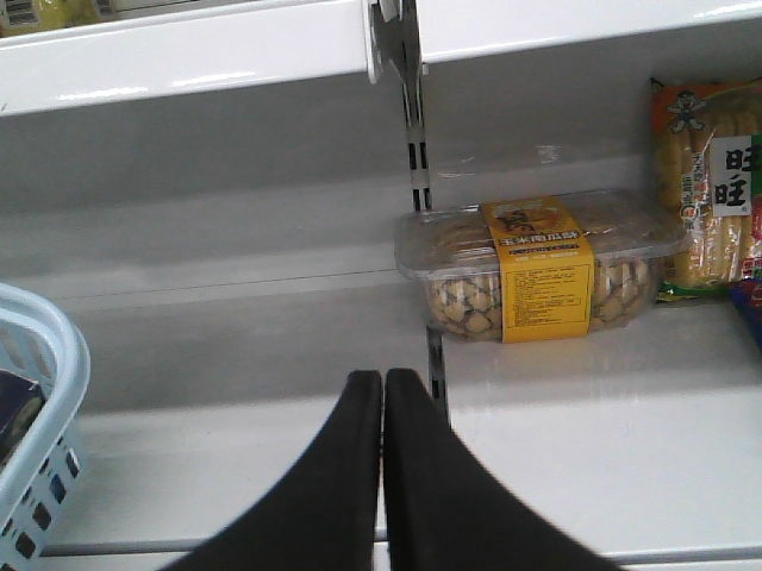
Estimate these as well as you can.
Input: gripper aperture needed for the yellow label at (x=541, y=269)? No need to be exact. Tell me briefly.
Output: That'd be about 0.07 metres.
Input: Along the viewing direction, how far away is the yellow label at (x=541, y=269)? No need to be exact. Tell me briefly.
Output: Estimated at 0.47 metres.
